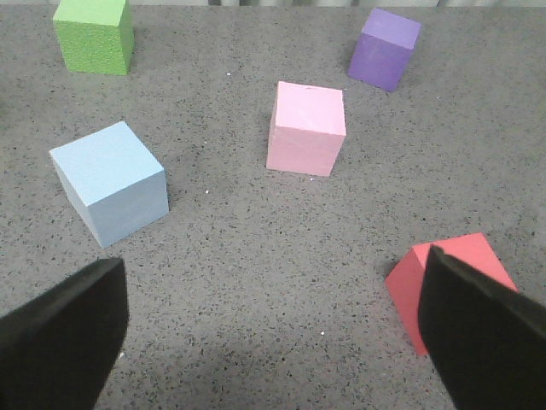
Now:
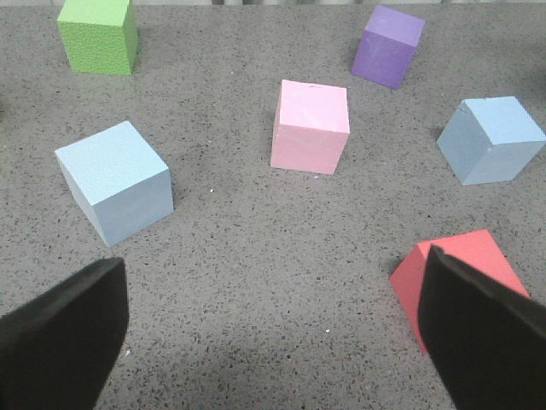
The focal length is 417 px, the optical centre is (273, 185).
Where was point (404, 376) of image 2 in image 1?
[399, 378]
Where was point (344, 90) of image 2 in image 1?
[340, 92]
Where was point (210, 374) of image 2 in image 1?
[204, 376]
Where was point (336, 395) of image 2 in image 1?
[331, 397]
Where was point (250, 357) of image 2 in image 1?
[244, 359]
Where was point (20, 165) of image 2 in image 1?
[13, 165]
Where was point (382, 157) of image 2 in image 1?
[378, 159]
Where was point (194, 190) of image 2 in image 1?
[189, 191]
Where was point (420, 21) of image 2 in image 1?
[415, 24]
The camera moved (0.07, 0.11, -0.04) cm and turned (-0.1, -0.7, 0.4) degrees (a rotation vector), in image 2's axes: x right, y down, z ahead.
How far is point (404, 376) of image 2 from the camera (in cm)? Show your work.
Match in image 1: (399, 378)
Lens distortion: small
Without the rotation = (399, 378) rotated by (0.1, 0.7, -0.4) degrees = (406, 377)
Disparity in x = 406 - 404 = 2 px, too small to triangulate
Depth ≈ 30.4 cm
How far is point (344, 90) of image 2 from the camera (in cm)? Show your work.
Match in image 1: (340, 92)
Lens distortion: small
Without the rotation = (340, 92) rotated by (0.1, 0.7, -0.4) degrees = (345, 91)
Disparity in x = 345 - 344 = 1 px, too small to triangulate
Depth ≈ 39.5 cm
